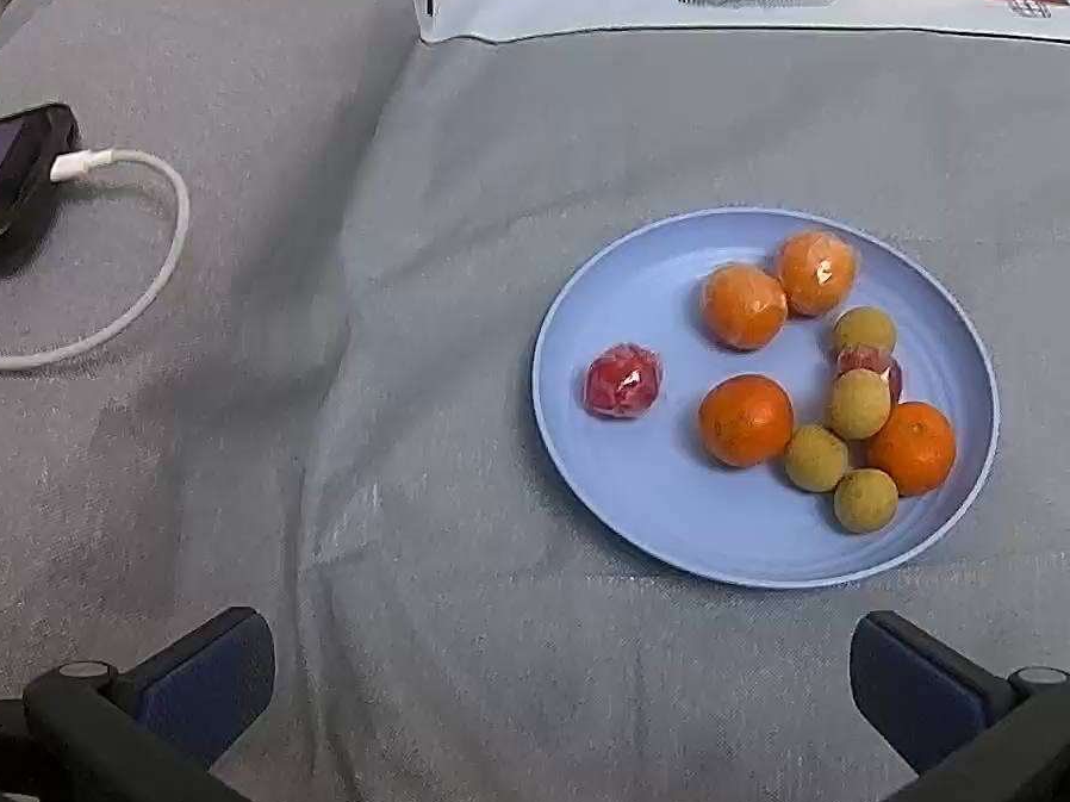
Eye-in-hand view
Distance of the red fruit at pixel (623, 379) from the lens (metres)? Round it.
0.36 metres
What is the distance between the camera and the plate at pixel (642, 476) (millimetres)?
359 millimetres
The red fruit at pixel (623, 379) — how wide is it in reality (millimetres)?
32 millimetres
